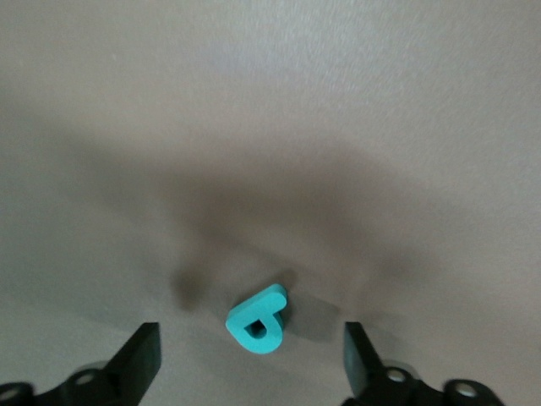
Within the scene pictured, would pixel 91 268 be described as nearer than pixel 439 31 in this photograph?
No

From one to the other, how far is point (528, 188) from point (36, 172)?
0.682ft

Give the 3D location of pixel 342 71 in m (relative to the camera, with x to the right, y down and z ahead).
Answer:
(0.026, -0.051, 0.123)

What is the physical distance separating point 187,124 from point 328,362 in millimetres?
130

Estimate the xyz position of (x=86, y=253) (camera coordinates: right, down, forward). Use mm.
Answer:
(-88, 22, 153)

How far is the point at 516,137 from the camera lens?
126 mm

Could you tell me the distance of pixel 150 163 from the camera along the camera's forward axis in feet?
0.455

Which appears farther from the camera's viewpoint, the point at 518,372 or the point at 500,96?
the point at 518,372

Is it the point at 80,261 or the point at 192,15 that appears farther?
the point at 80,261

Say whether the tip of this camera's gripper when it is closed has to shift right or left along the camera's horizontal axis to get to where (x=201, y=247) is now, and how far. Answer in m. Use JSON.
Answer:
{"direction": "left", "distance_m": 0.022}

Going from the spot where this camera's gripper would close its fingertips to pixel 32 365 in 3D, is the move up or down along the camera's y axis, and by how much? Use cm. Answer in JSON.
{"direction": "down", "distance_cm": 2.3}

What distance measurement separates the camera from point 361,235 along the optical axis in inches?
5.57

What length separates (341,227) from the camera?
141 millimetres

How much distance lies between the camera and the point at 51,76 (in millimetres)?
131

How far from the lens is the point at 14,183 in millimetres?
145

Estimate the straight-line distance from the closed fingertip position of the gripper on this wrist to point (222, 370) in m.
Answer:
0.027

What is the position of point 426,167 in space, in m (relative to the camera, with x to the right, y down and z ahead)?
(0.062, -0.016, 0.131)

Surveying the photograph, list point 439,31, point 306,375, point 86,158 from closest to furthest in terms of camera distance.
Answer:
point 439,31
point 86,158
point 306,375

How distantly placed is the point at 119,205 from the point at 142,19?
7.6 cm

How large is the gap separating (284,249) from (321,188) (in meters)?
0.032

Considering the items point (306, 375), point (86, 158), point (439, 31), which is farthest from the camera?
point (306, 375)

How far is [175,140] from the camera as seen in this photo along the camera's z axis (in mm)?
135

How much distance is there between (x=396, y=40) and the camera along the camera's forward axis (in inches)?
4.69

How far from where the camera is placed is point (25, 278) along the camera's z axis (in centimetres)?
15.9

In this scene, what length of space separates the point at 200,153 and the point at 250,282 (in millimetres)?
63

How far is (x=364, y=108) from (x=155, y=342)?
134 mm

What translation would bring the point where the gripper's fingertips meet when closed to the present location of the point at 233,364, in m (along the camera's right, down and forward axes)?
(-0.010, 0.018, 0.002)
